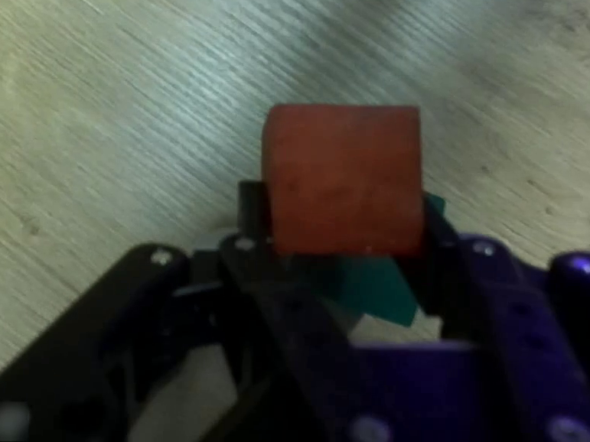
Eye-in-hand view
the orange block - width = 4.3 cm
